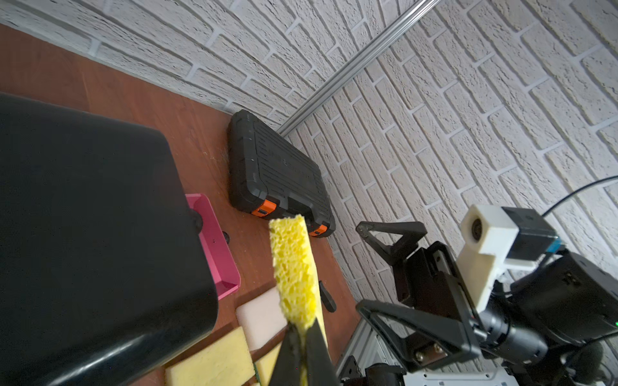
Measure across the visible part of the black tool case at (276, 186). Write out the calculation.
Physical size ≈ 37.6 cm
Edges: (228, 148), (333, 230)
Apparent size = √((333 − 228)² + (230 − 148)²) = 133 px
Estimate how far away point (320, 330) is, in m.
0.08
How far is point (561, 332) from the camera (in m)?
0.20
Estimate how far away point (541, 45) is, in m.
0.53
